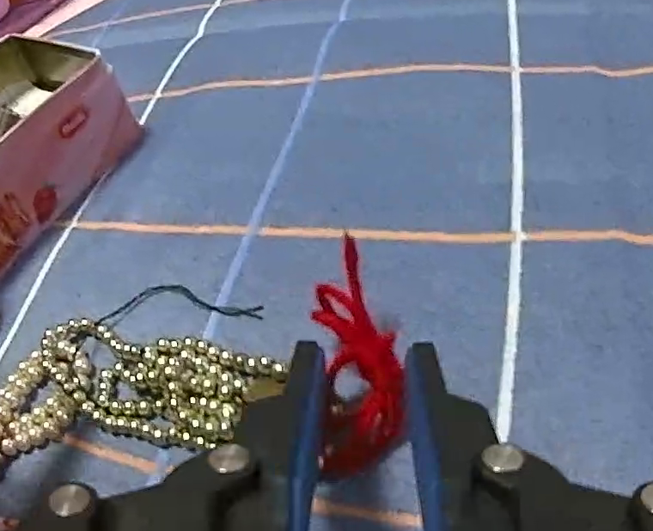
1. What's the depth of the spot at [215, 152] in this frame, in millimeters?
~222 mm
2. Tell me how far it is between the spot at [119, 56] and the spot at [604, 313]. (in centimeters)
~30.8 cm
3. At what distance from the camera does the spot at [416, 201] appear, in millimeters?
~179 mm
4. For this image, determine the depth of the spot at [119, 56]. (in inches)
~11.9 in
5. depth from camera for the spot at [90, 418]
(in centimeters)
~15.5 cm
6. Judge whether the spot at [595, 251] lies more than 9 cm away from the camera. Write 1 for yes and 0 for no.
1
